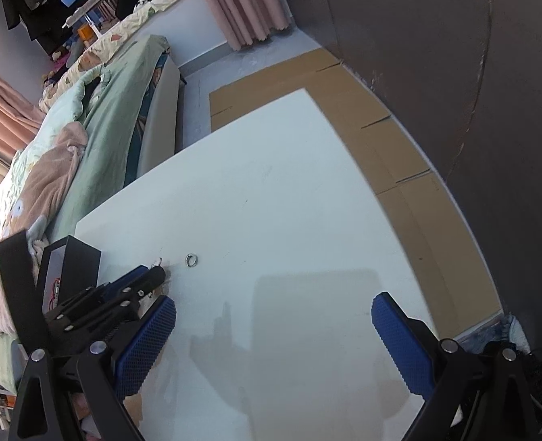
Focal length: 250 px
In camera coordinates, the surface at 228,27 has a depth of 1143 mm.
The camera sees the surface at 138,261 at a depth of 259 mm.
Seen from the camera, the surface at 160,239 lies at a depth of 260 mm.
